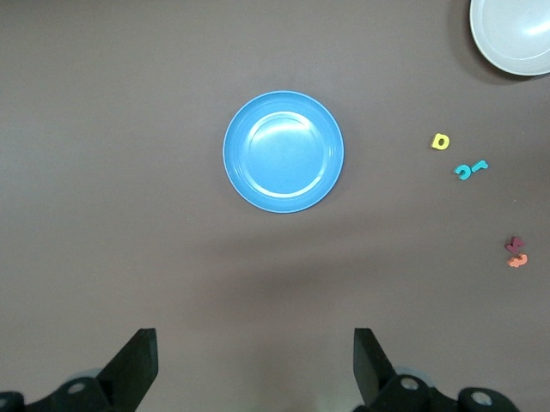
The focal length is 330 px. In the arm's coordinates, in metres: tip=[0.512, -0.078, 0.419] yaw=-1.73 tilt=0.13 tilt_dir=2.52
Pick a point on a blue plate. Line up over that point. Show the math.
Blue plate: pixel (284, 145)
Spot straight below the gripper: (285, 196)
Gap right in the image ≈ -0.002 m
Gap up in the image ≈ 0.086 m
Image right, in the arm's axes = (cos(yaw), sin(yaw)) = (cos(-1.73), sin(-1.73)) = (-0.159, -0.987)
Image up, in the arm's axes = (-sin(yaw), cos(yaw)) = (0.987, -0.159)
Move = gap right * image right + gap up * image up = -0.002 * (-0.159, -0.987) + 0.086 * (0.987, -0.159) = (0.085, -0.012) m
Goal = tip + move = (0.512, -0.078) + (0.085, -0.012) = (0.597, -0.090) m
Distance to move = sqrt(0.085^2 + (-0.012)^2) = 0.086 m
Lined up to begin with (within 0.02 m)? 0.086 >= 0.02, so no
